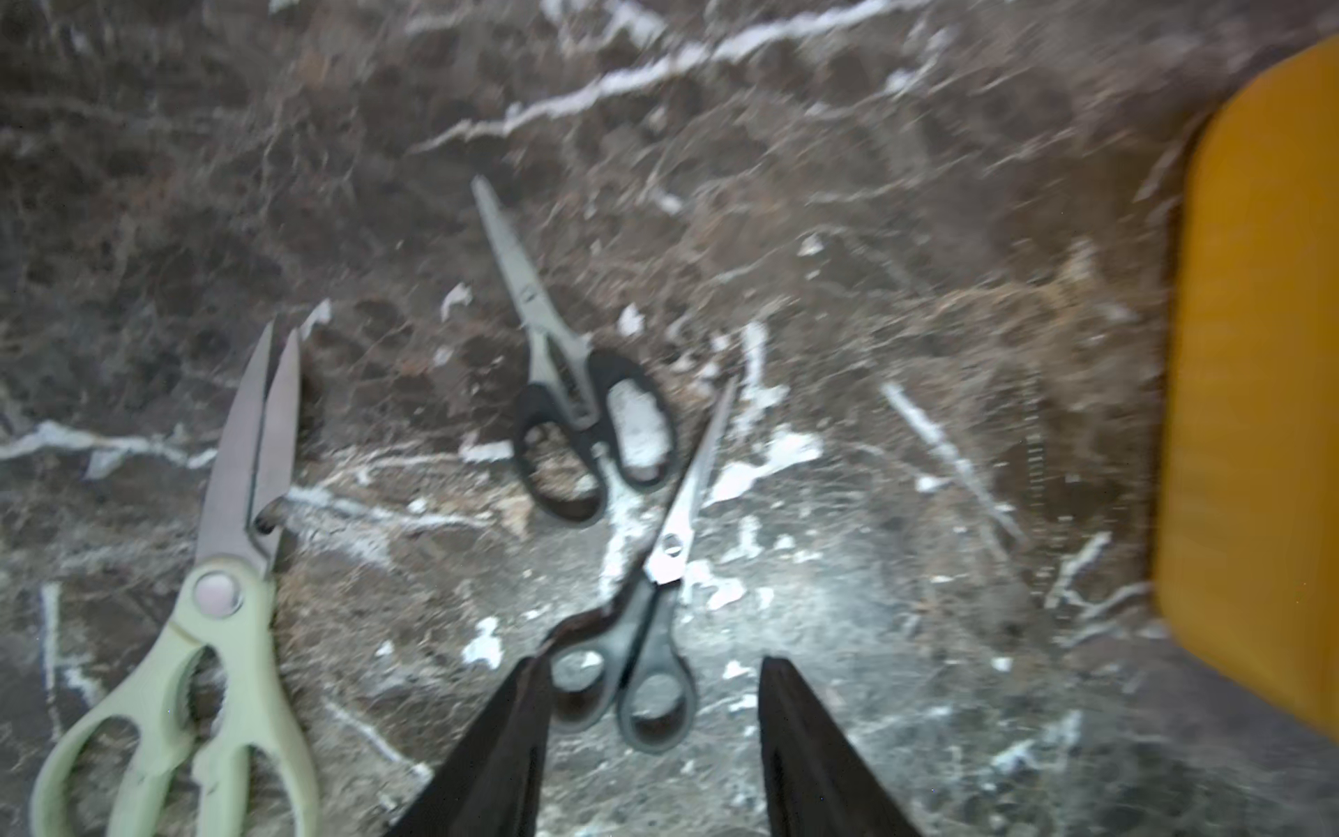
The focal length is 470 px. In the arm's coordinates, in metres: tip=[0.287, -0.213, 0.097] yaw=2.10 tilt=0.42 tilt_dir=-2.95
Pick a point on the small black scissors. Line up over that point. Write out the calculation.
Small black scissors: at (551, 402)
Going straight down, the gripper lands at: (623, 542)
Offset right in the picture ≈ -0.026 m
Offset up in the picture ≈ 0.050 m
Picture right, in the arm's axes = (cos(yaw), sin(yaw)) = (cos(2.10), sin(2.10)) = (-0.505, 0.863)
Picture up, in the arm's axes = (-sin(yaw), cos(yaw)) = (-0.863, -0.505)
Move = offset right * picture right + offset up * picture up = -0.026 * (-0.505, 0.863) + 0.050 * (-0.863, -0.505) = (-0.030, -0.048) m
Target = tip + move = (0.287, -0.213) + (-0.030, -0.048) = (0.257, -0.261) m
Length of the move = sqrt((-0.030)^2 + (-0.048)^2) = 0.057 m
Lined up before moving (within 0.02 m)? 0.057 >= 0.02, so no
